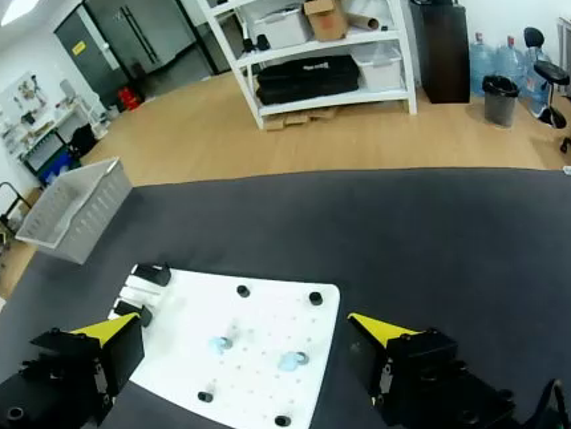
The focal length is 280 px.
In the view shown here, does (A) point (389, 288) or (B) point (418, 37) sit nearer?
(A) point (389, 288)

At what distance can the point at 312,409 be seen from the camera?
19.7 cm

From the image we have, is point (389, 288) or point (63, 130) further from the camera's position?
point (63, 130)

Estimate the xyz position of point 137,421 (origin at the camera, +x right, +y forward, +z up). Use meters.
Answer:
(-0.157, 0.217, -0.233)

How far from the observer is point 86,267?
426 millimetres

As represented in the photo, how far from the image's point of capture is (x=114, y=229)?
0.476 meters

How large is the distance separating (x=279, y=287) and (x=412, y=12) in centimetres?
214.3

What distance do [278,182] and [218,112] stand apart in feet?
8.038

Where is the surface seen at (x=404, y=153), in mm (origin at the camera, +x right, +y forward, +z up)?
(675, 1464, 343)

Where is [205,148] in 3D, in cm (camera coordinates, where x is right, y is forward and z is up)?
(-63.8, 216.0, 54.0)

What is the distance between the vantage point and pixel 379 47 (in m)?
1.593

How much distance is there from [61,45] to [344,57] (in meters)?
4.885

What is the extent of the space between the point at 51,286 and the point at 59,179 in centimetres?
35.3

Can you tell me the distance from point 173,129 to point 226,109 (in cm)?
61.7

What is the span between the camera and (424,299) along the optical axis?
237 millimetres

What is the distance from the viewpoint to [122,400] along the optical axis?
23.8cm

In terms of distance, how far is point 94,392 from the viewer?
55 mm

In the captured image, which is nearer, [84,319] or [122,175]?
[84,319]

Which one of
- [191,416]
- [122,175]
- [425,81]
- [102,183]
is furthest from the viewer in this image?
[425,81]

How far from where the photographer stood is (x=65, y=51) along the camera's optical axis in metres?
3.189

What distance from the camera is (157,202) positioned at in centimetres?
48.8

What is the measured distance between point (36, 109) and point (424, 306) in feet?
16.392

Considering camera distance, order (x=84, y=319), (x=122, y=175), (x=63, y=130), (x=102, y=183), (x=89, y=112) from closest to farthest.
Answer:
(x=84, y=319) → (x=102, y=183) → (x=122, y=175) → (x=63, y=130) → (x=89, y=112)
